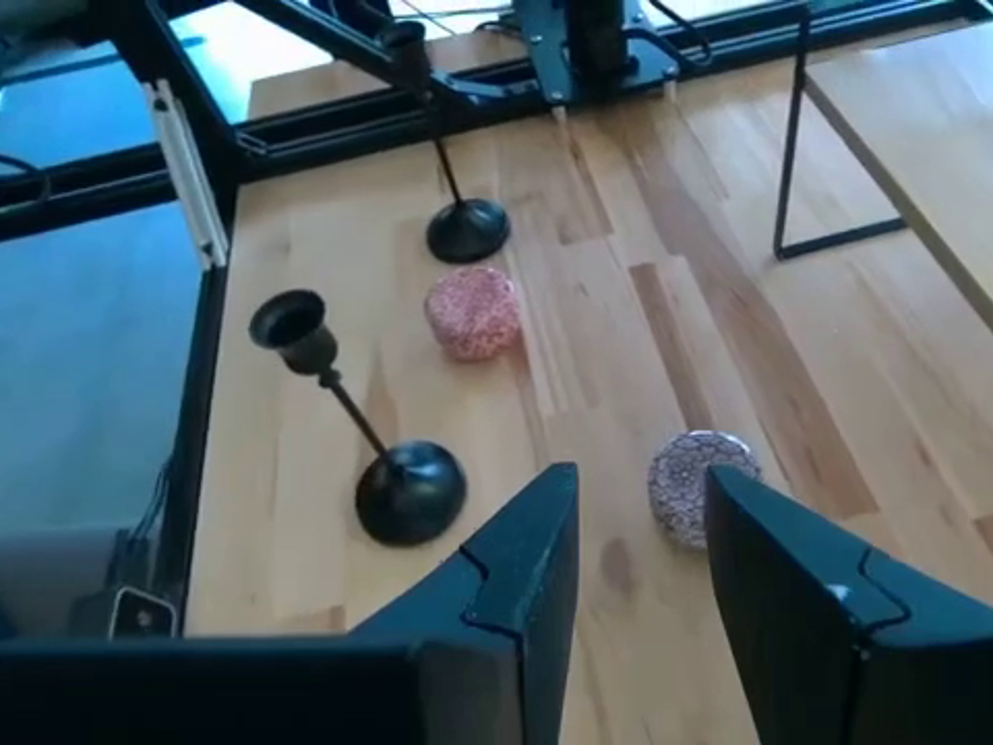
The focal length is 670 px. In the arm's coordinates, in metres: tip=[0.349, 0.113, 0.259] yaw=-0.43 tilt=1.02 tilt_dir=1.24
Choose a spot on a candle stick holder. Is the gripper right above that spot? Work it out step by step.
Candle stick holder: at (412, 483)
Where the gripper would land: below the image
Error right in the image: about -0.155 m
Error up in the image: about 0.137 m
Image right, in the arm's axes = (cos(yaw), sin(yaw)) = (cos(-0.43), sin(-0.43)) = (0.909, -0.417)
Image up, in the arm's axes = (-sin(yaw), cos(yaw)) = (0.417, 0.909)
Move = error right * image right + error up * image up = -0.155 * (0.909, -0.417) + 0.137 * (0.417, 0.909) = (-0.084, 0.189) m
Target = tip + move = (0.349, 0.113) + (-0.084, 0.189) = (0.265, 0.302) m
Length of the move = sqrt((-0.084)^2 + 0.189^2) = 0.207 m
Lined up (within 0.02 m)? 0.207 >= 0.02, so no
